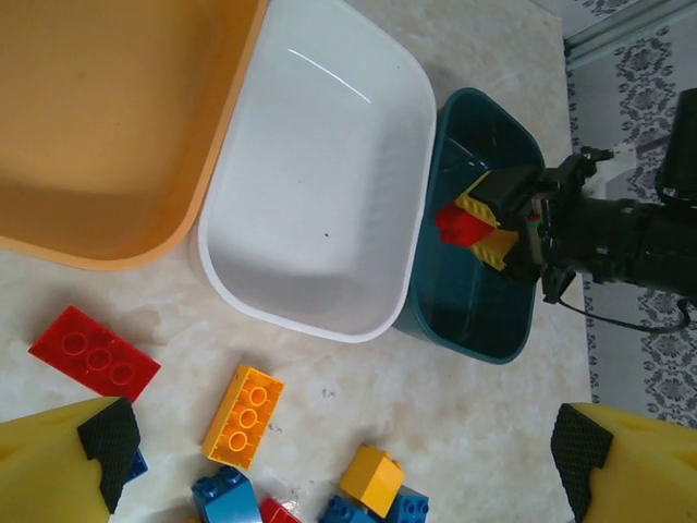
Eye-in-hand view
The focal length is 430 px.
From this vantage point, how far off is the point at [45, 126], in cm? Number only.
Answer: 26
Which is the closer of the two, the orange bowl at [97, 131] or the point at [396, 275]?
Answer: orange bowl at [97, 131]
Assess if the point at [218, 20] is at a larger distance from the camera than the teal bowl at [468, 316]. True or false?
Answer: false
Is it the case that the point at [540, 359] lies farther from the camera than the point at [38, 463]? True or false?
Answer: true
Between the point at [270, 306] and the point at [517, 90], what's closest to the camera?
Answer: point at [270, 306]
